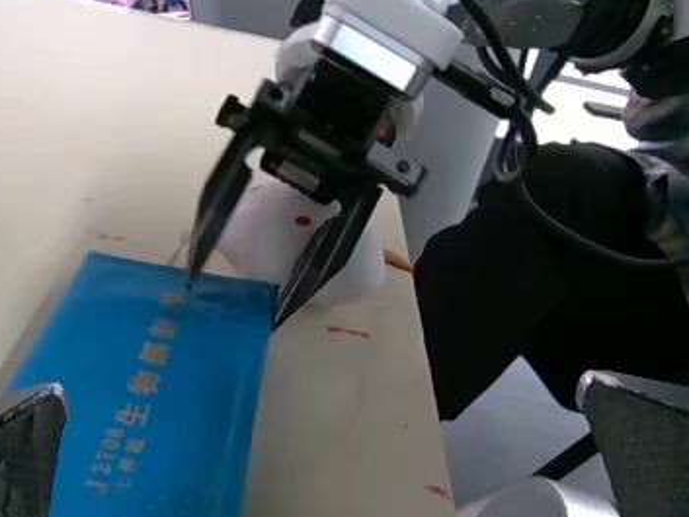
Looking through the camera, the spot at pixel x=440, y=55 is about 30.1 centimeters away.
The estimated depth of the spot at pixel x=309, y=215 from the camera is 35.1 centimeters.
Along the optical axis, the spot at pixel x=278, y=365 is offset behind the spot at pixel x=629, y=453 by 22.4 centimeters.
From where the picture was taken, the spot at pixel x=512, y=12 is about 39.9 centimeters away.
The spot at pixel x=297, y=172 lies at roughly 33.5 centimeters from the camera.
